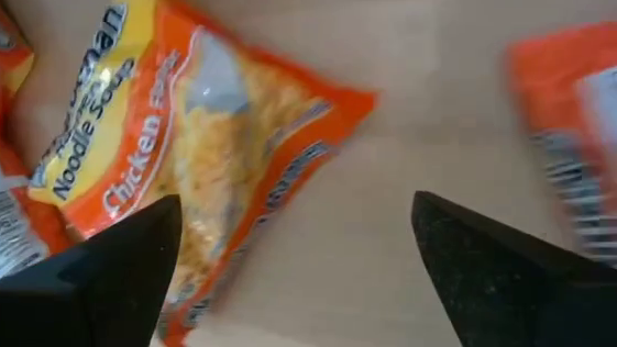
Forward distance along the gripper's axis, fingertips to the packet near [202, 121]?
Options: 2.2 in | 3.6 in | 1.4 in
1.4 in

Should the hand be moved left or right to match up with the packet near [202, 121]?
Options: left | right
left

